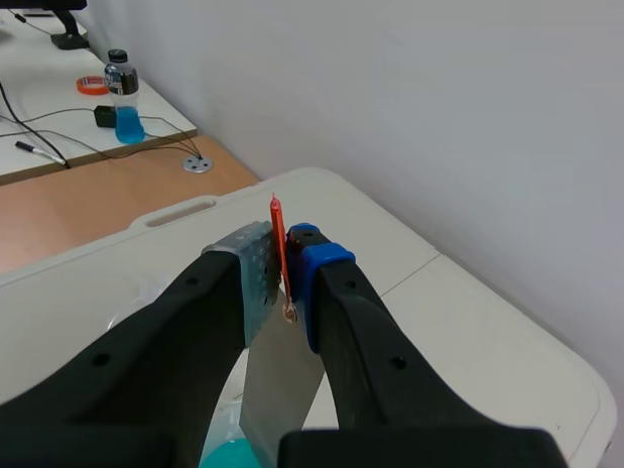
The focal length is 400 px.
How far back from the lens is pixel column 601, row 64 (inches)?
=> Maybe 16.5 inches.
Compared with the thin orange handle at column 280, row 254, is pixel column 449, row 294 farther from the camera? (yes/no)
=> Yes.
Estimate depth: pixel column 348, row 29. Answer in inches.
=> Somewhere near 25.4 inches.
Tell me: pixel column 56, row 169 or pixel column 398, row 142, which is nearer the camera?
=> Pixel column 398, row 142 is closer.
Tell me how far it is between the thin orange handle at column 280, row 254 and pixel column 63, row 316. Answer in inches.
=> About 15.6 inches apart.
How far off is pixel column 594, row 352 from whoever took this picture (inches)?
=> Roughly 21.5 inches.
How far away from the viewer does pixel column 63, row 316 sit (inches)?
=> It's about 16.6 inches away.
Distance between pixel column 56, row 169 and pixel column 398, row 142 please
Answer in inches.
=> Around 31.0 inches, point to point.
